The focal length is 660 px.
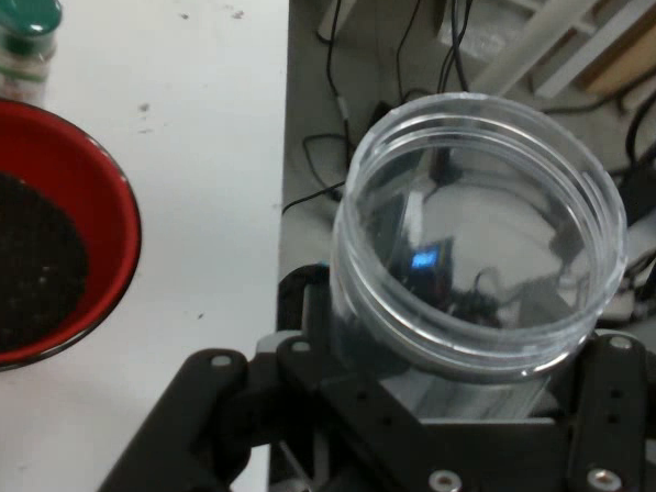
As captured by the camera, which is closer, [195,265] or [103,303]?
[103,303]

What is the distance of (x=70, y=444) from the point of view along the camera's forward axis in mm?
359

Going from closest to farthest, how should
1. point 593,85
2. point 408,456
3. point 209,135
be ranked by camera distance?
1. point 408,456
2. point 209,135
3. point 593,85

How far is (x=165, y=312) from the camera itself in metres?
0.411

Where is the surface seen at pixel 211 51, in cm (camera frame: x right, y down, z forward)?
(-9.1, -15.3, 51.9)

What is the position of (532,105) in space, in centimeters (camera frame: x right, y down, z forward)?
(48.7, -33.5, 159.5)

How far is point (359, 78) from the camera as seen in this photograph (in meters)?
1.391

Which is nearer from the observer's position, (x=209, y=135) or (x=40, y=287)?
(x=40, y=287)

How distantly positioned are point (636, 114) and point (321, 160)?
2.891 ft

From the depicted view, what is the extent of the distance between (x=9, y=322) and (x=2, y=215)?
6.4 centimetres

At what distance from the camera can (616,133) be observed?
168.0cm

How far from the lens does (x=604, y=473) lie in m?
0.102

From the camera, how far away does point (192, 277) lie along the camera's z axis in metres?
0.429

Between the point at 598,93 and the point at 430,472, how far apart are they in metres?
1.743

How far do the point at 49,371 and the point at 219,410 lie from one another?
0.275 meters

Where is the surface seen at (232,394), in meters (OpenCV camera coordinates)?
(-0.019, 0.030, 0.136)

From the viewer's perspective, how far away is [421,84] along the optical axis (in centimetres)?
146.5

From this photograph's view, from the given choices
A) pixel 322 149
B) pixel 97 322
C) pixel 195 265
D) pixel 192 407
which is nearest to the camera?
pixel 192 407

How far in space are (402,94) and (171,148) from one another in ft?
3.375

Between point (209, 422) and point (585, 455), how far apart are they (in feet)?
0.214

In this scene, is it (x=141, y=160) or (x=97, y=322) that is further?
(x=141, y=160)

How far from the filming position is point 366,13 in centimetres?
148.5

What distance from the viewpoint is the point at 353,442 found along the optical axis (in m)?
0.109
